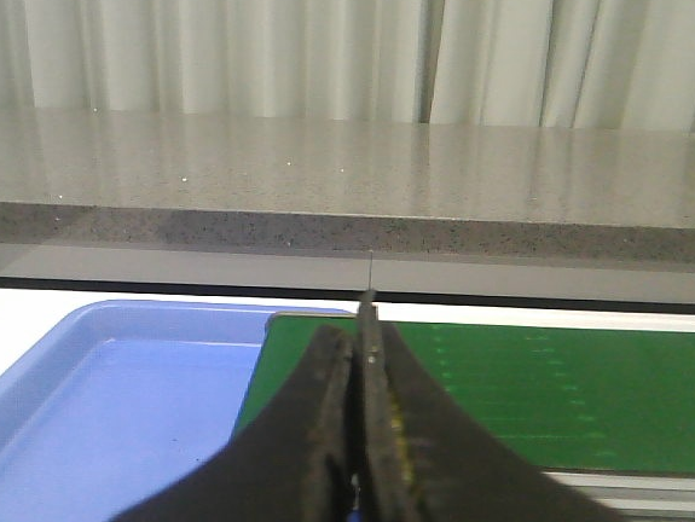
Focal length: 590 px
Prompt: Checking: how far is the light blue plastic tray at pixel (88, 363) from my camera right now? A rough figure will do. Tell me briefly.
Response: Depth: 49 centimetres.

Prompt: Checking: how far is the point at (4, 98) from my camera right now? A rough figure will do. Tell me briefly.
Response: Somewhere near 104 centimetres.

Prompt: Given 30 centimetres, is the point at (314, 271) nearer the camera than that?
Response: no

Prompt: distance the light blue plastic tray at pixel (88, 363) and the point at (4, 98)
A rough figure will do. Tell me briefly.
Response: Around 77 centimetres, point to point.

Prompt: depth from camera for the point at (151, 446)
A rough figure will do. Tell me briefly.
Response: Maybe 40 centimetres.

